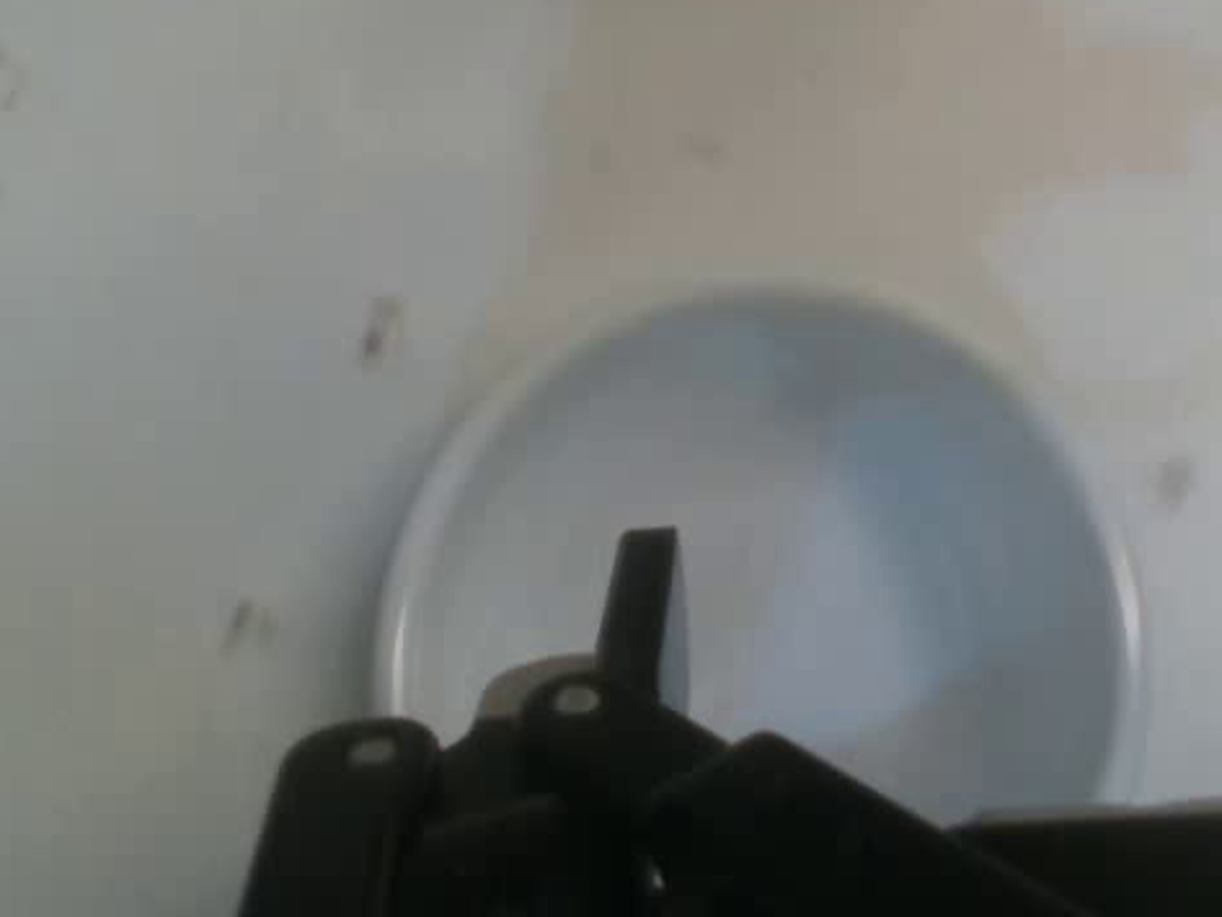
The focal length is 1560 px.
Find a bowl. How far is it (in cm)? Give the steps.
Location: (809, 476)
Edge pixels: (431, 477), (1132, 604)
Span in the image = √((1132 - 431)² + (604 - 477)²) = 712 px
True span ≈ 16.3 cm
Depth = focal length · true span / span in the image = 1560 · 16.3 / 712 = 35.7 cm
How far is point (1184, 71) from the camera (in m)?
0.398
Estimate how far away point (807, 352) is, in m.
0.370
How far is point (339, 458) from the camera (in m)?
0.374
